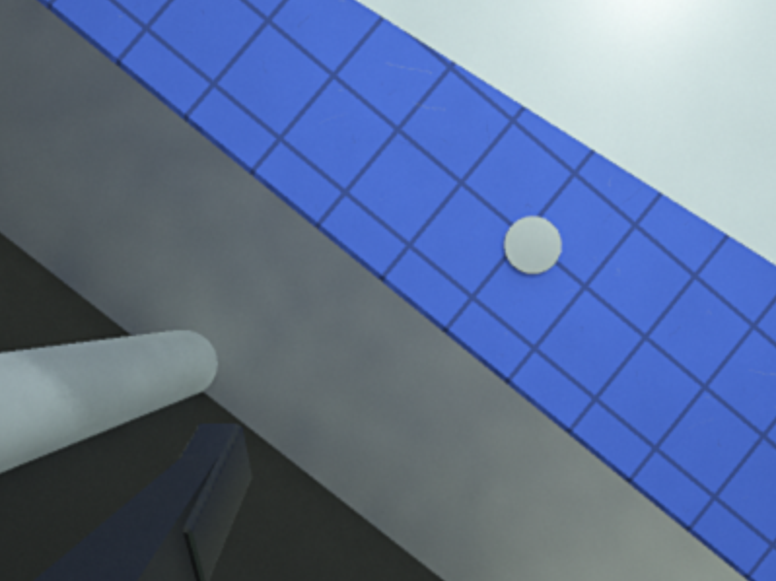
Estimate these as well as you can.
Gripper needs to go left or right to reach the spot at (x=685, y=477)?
Looks like right.
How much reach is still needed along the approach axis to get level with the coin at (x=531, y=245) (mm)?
That'd be 117 mm.
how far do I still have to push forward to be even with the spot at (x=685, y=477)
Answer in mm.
Something like 84 mm.
